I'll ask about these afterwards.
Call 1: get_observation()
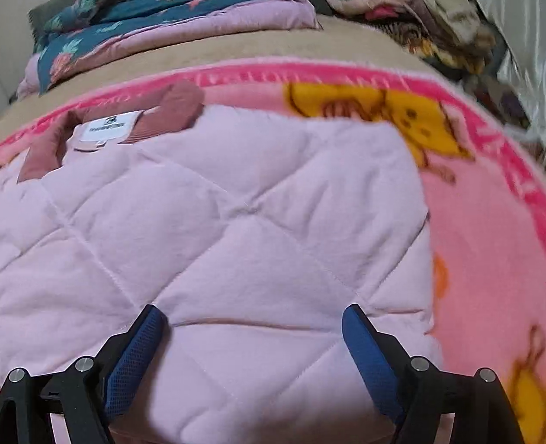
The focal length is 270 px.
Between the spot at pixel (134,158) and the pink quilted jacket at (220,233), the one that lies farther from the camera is the spot at pixel (134,158).
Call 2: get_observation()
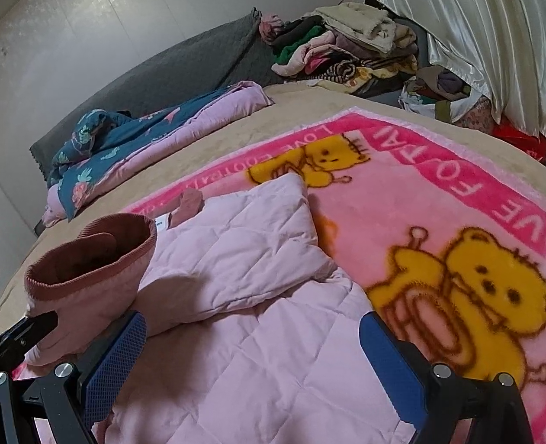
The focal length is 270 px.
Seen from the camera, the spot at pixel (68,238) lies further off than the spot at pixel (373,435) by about 30.3 in.
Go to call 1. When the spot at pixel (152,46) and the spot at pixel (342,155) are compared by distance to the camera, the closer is the spot at pixel (342,155).
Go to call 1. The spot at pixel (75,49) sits 26.7 in from the camera.
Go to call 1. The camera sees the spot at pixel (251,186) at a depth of 5.1 in.
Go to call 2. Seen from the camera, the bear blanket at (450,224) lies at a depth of 10.0 in.
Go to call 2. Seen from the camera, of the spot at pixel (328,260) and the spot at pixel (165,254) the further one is the spot at pixel (165,254).
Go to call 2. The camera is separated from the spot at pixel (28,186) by 69.8 in.
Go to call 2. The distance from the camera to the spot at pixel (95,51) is 57.9 in.
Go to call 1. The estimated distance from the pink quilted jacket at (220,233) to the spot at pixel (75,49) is 47.1 in.
